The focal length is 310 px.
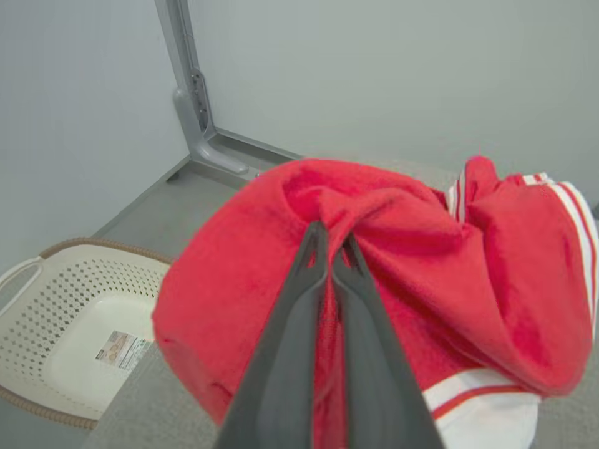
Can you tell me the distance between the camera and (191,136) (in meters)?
0.734

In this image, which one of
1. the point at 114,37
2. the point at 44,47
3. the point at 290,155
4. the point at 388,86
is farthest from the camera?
the point at 290,155

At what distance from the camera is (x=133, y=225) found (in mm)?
714

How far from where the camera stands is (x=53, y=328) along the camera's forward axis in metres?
0.533

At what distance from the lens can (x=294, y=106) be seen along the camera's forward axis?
0.713 metres

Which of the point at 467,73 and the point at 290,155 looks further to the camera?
the point at 290,155

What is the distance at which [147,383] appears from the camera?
218mm

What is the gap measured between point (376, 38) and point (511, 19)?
8.53 inches

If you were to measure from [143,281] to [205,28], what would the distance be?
0.561 m

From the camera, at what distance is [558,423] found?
0.182 metres

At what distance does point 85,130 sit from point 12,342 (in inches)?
13.59

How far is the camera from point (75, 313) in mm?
558

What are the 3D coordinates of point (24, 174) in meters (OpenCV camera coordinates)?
(-0.399, -0.072, 0.451)

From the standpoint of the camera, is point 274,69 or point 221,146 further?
point 221,146

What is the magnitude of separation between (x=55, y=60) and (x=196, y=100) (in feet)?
1.290

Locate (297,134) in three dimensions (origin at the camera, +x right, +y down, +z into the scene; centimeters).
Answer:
(-0.5, -22.9, 76.8)

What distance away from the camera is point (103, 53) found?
489mm
